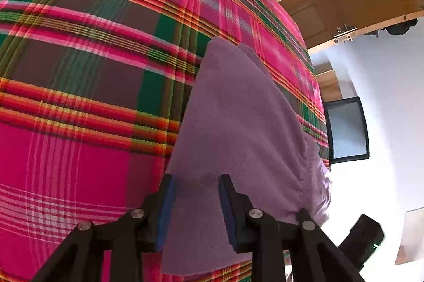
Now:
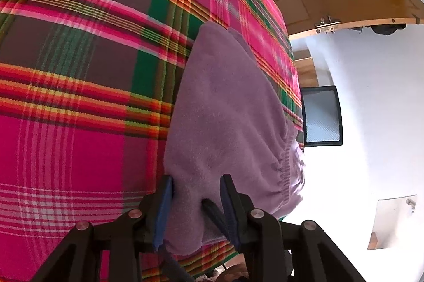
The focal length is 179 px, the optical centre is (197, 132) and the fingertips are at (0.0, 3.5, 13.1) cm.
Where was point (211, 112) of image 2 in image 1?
[220, 128]
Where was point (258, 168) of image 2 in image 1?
[276, 187]
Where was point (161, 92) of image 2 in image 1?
[168, 110]
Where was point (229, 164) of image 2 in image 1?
[242, 182]
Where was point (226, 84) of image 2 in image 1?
[236, 100]
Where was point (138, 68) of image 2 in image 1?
[144, 87]
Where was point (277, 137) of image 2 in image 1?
[297, 155]
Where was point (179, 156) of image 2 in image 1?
[185, 170]
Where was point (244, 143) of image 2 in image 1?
[260, 162]
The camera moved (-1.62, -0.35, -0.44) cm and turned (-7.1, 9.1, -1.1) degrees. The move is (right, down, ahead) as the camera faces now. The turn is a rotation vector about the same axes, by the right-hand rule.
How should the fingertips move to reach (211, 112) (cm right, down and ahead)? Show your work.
In image 1: (220, 128)
Lens distortion: small
With the camera's turn undone = (220, 128) rotated by (7.1, -9.1, 1.1) degrees = (192, 106)
Parallax in x = 192 - 211 = -19 px
Pixels from centre = 192 - 197 = -5 px
Depth = (focal length * move right - pixels from centre * move ahead) / parallax = (179 * (-1.62) - (-5) * (-0.44)) / (-19) = (-289.98 - 2.2) / (-19) = -292.18 / (-19) = 15.4 cm
Right of the camera = (x - centre x) * depth / focal length = (211 - 197) * 15.4 / 179 = 1.2 cm
Down from the camera = (y - centre y) * depth / focal length = (112 - 132) * 15.4 / 179 = -1.7 cm
From the fingertips = (right, down, depth) - fingertips = (1.2, -1.7, 15.4) - (0.0, 3.5, 13.1) = (1.2, -5.2, 2.3) cm
Between the fingers? no
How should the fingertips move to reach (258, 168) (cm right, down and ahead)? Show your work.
In image 1: (276, 187)
Lens distortion: too large to triangulate
Depth ≈ 19.3 cm
Right of the camera ≈ 6.9 cm
Down from the camera ≈ 4.1 cm
From the fingertips = (right, down, depth) - fingertips = (6.9, 4.1, 19.3) - (0.0, 3.5, 13.1) = (6.9, 0.6, 6.2) cm
Between the fingers? no
